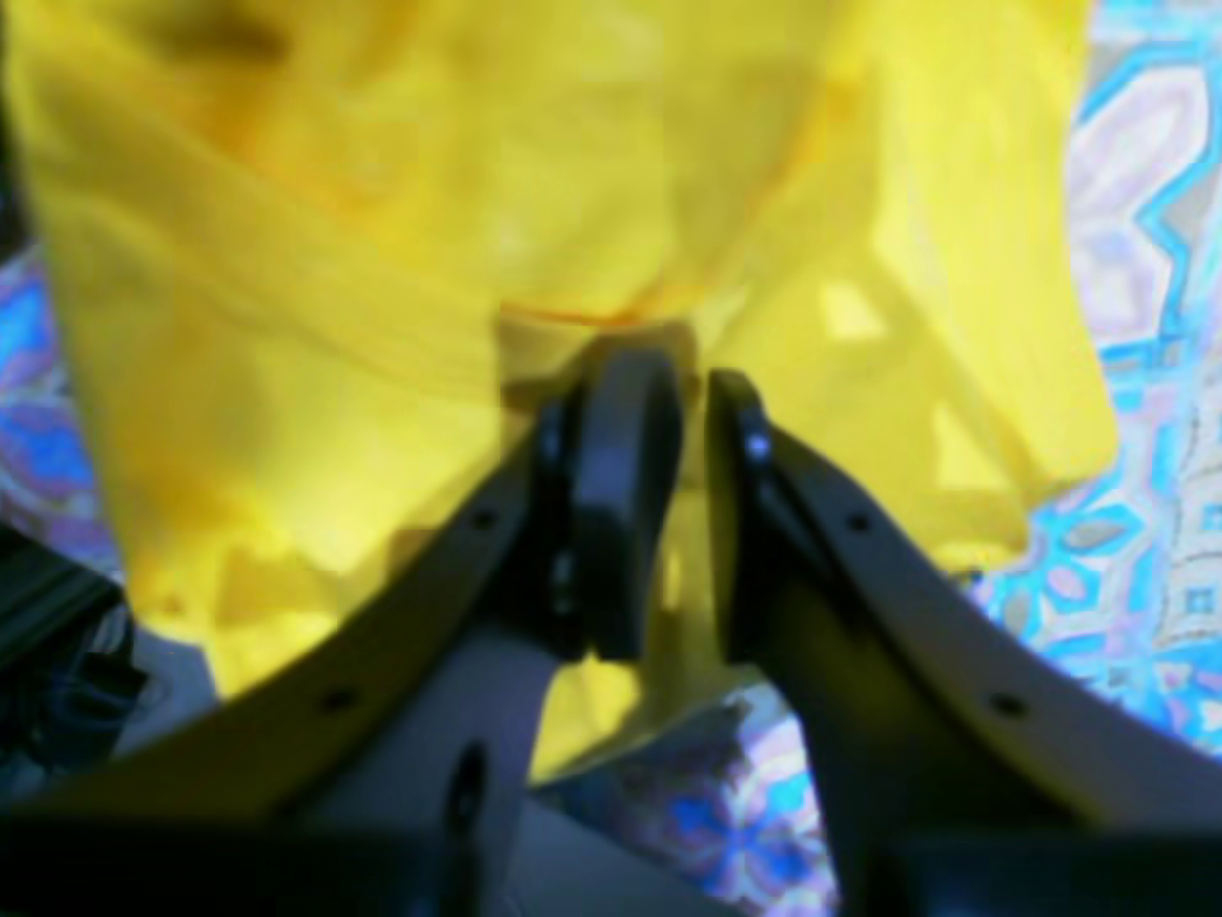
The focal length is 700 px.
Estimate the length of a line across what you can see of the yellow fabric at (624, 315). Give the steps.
Actual size ~ 22.1 cm
Opposite edges: (67, 350), (1072, 288)
Size in pixels = sqrt((1072 - 67)**2 + (350 - 288)**2) = 1007 px
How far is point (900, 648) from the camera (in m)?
0.064
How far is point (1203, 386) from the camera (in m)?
0.194
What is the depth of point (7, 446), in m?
0.167
